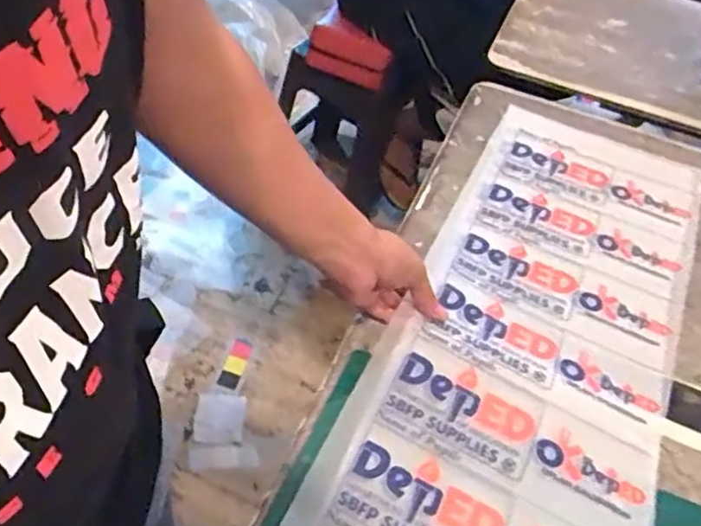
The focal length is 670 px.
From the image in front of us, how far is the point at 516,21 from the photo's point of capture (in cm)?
113.0

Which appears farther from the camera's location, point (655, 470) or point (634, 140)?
point (634, 140)

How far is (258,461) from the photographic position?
137.3 centimetres

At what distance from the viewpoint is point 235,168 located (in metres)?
0.478

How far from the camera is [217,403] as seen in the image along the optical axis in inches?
57.23

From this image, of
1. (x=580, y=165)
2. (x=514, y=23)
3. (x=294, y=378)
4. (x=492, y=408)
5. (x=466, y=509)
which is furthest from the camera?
(x=294, y=378)

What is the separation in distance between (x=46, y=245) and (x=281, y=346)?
1.357 meters

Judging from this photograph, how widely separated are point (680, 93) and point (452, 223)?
50.4 cm

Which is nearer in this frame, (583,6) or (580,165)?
(580,165)

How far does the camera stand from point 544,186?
2.823ft

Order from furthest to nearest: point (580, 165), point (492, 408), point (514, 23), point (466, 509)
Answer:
point (514, 23), point (580, 165), point (492, 408), point (466, 509)

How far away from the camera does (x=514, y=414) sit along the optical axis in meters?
0.615

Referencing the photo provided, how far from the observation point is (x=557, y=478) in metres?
0.590

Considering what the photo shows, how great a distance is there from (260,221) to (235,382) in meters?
1.040

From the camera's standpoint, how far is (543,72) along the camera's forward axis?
1.025m

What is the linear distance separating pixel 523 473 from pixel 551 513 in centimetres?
3.5

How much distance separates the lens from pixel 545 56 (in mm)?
1062

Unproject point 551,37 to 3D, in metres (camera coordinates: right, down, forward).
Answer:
(0.308, -0.357, 1.124)

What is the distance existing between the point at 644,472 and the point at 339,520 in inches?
10.52

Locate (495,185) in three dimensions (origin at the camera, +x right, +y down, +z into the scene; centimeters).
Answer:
(16.6, -9.3, 83.9)

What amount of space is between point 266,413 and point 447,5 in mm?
958

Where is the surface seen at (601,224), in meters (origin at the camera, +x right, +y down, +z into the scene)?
(0.278, -0.045, 0.829)

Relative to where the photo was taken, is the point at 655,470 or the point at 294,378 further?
the point at 294,378
